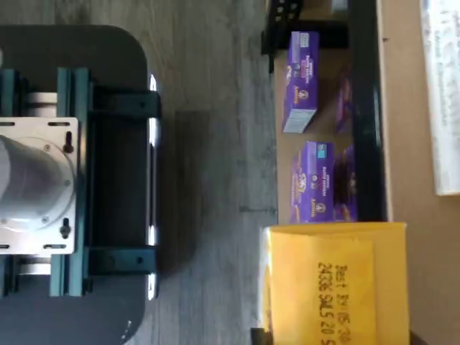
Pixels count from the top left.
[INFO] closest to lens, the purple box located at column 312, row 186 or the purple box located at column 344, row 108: The purple box located at column 312, row 186.
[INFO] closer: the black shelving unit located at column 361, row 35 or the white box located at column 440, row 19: The white box.
